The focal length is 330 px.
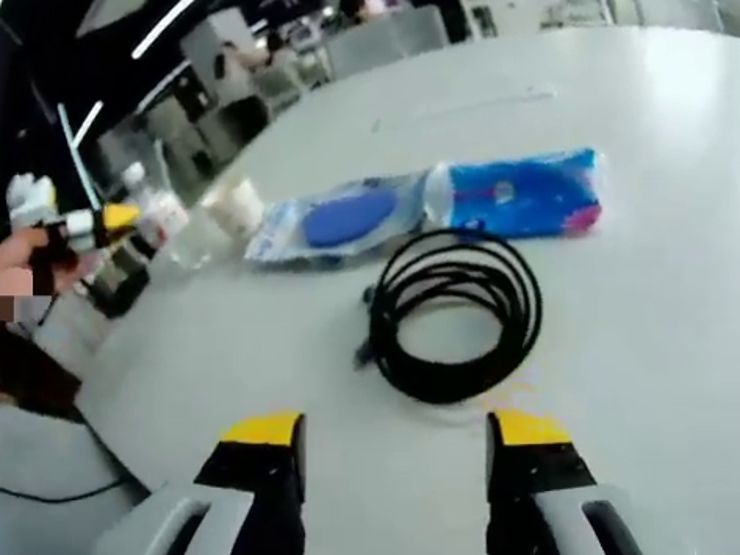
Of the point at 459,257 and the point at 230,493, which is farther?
the point at 459,257

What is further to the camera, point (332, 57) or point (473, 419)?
point (332, 57)

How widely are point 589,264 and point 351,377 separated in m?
0.181

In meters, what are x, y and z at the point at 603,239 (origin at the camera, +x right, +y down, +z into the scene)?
(0.169, -0.026, 0.198)

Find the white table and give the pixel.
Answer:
(682, 213)

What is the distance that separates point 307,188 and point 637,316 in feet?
1.369

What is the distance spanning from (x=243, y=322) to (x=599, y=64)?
0.692 metres

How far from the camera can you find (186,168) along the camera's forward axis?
3695 millimetres

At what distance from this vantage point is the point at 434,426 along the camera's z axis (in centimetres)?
17.2

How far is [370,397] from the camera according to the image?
0.661 ft

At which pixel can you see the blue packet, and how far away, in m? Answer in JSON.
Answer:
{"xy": [432, 205], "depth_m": 0.262}

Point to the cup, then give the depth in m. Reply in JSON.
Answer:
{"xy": [237, 205], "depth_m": 0.346}

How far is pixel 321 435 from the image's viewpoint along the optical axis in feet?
0.643

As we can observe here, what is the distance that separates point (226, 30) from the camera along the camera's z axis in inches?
110.52

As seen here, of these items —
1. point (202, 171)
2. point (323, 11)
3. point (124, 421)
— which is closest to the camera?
point (124, 421)

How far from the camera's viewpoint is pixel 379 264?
28.1 cm

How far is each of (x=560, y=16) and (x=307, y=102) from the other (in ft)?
9.199

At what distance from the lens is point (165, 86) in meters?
3.225

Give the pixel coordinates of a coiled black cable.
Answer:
(456, 310)

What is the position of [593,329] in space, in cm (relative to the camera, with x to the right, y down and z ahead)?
(13.2, 3.2, 16.4)

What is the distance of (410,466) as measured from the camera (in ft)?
0.527
